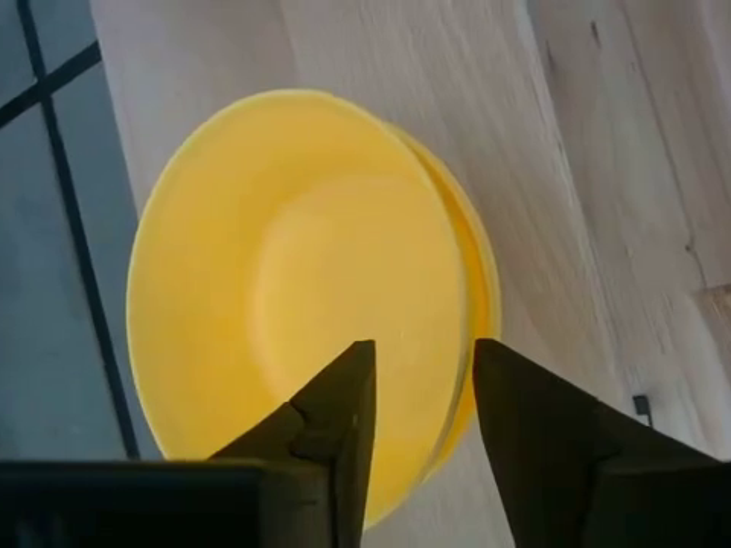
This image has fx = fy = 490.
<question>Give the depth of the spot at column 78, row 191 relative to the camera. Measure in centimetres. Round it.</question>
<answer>The camera is 179 centimetres from the spot at column 78, row 191.</answer>
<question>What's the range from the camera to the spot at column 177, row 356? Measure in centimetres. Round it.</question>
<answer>Approximately 17 centimetres.</answer>
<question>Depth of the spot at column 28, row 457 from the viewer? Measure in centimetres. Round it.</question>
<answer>Close to 208 centimetres.</answer>
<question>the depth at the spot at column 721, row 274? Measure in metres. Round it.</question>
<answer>Looks like 0.26 metres.</answer>
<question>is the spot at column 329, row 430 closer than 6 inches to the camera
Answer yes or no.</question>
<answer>yes</answer>
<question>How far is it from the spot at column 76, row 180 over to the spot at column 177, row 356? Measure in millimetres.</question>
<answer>Roughly 1915 millimetres in a straight line.</answer>
